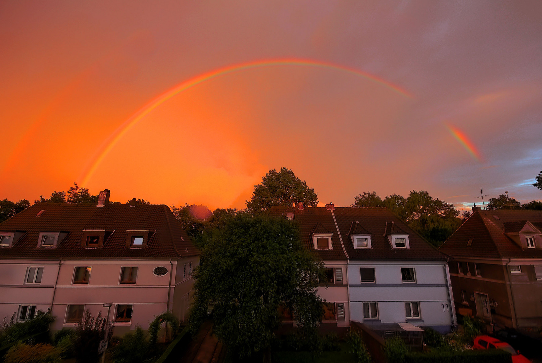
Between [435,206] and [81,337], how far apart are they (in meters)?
53.3

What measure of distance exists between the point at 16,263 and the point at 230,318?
21.5 m

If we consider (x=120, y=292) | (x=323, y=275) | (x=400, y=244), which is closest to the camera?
(x=323, y=275)

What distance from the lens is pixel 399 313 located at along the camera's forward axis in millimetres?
23438

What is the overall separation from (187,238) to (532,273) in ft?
114

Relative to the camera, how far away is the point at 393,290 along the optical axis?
2388 cm

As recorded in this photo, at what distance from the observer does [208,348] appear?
20.7 metres

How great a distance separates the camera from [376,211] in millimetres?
31234

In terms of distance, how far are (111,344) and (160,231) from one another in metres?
9.59

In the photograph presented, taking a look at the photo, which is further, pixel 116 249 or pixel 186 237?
pixel 186 237

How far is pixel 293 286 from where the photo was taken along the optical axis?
15031 mm

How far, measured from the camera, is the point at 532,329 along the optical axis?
73.2ft

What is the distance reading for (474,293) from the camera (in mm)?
26406

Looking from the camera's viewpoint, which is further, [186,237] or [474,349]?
[186,237]

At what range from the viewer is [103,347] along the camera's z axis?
13469 mm

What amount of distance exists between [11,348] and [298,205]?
2728cm

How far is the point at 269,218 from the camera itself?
54.6 ft

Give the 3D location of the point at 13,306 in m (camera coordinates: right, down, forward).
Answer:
(-21.71, 10.56, 21.62)

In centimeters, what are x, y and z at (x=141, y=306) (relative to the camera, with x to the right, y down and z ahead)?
(-1099, 1060, 2172)

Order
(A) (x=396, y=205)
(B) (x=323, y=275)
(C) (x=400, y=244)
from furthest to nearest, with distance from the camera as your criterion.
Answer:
1. (A) (x=396, y=205)
2. (C) (x=400, y=244)
3. (B) (x=323, y=275)

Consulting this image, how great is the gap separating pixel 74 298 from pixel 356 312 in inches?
968

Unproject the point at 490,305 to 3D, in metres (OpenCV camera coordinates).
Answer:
(21.03, 11.82, 24.53)

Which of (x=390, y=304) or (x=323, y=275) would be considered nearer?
(x=323, y=275)
